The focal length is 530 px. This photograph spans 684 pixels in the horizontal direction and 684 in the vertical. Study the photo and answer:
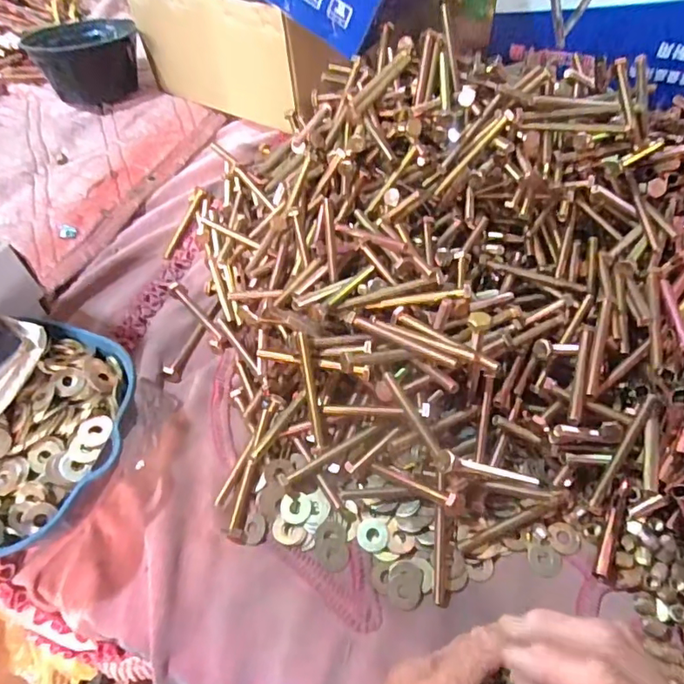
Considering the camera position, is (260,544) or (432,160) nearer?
(260,544)

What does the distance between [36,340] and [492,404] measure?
376mm

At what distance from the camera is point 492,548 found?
41.9 centimetres

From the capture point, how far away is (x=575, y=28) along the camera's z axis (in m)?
0.705

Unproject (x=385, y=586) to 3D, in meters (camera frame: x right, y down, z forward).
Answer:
(0.034, 0.187, 0.407)

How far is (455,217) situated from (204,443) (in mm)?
341

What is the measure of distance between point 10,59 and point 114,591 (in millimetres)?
852

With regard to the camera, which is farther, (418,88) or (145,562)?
(418,88)

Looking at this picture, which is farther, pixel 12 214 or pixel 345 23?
pixel 12 214

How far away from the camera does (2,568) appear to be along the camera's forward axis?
0.416 m

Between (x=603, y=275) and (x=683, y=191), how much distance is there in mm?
133

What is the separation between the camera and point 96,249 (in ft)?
2.047

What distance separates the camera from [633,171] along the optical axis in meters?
0.546

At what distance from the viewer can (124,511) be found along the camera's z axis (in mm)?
445

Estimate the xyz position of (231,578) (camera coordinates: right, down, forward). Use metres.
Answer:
(-0.085, 0.183, 0.412)

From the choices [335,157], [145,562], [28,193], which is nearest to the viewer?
[145,562]

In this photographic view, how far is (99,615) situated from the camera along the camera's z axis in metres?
0.403

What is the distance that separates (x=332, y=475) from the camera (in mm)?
442

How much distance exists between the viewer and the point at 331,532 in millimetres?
423

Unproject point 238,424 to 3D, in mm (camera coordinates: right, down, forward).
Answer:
(-96, 76, 488)

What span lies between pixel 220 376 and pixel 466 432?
0.236m

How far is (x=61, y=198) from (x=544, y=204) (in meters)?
0.581

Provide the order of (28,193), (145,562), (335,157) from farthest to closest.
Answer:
(28,193)
(335,157)
(145,562)
